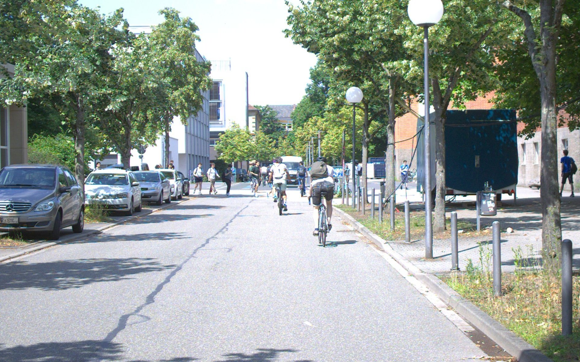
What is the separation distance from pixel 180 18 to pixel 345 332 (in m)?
44.5

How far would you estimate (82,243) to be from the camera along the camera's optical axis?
21.6 meters

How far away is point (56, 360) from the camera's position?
27.0ft

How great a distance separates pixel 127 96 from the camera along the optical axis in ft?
120

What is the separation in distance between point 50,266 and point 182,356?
823cm

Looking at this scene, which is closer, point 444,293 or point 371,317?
point 371,317

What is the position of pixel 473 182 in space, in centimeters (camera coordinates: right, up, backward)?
(561, -6, -3199)

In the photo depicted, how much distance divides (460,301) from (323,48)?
19559 millimetres

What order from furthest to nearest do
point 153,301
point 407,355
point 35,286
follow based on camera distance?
point 35,286, point 153,301, point 407,355

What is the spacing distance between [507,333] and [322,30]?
20830mm

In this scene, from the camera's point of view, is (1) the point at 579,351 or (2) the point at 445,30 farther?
(2) the point at 445,30

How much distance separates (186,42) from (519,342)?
45052mm

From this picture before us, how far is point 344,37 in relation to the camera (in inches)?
1167

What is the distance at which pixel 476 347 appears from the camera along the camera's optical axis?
29.0ft

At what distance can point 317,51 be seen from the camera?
30126 millimetres

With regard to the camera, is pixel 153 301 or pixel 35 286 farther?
pixel 35 286

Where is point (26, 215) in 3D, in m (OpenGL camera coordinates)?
(-5.41, -0.71, -21.40)

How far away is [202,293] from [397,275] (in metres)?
3.17

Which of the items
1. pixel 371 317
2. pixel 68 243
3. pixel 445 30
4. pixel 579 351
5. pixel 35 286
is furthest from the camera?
pixel 68 243

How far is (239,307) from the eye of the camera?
11278 mm

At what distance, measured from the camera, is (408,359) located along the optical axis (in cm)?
831

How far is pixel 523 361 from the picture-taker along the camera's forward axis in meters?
8.09

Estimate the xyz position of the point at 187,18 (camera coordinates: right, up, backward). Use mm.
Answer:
(-5215, 8215, -52871)
